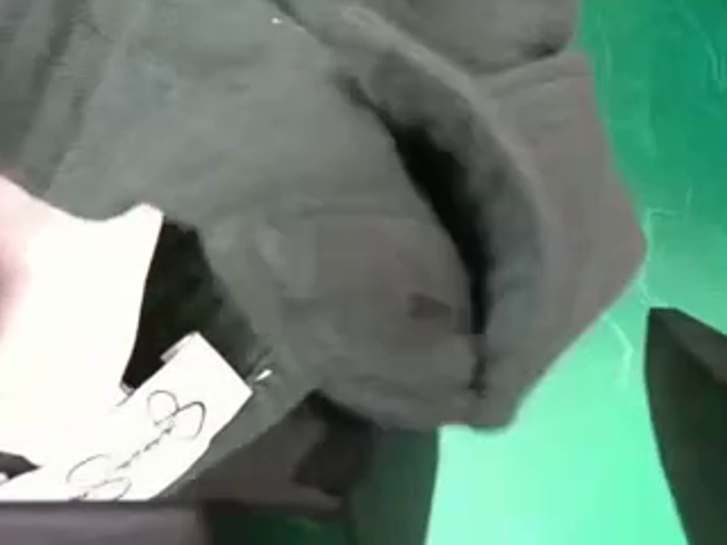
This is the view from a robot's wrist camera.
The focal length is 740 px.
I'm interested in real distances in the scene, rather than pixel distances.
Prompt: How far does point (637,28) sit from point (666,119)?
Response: 2.3 cm.

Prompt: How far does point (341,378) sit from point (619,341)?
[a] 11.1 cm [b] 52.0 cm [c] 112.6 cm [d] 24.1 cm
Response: [a]

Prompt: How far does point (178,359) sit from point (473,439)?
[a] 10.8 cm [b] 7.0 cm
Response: [b]

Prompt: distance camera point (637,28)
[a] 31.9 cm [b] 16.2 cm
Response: [b]

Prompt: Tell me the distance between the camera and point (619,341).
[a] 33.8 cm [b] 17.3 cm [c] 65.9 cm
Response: [b]

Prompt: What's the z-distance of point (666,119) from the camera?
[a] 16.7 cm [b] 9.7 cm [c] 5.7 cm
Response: [a]

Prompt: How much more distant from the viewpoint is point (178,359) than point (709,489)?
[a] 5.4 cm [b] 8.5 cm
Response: [a]

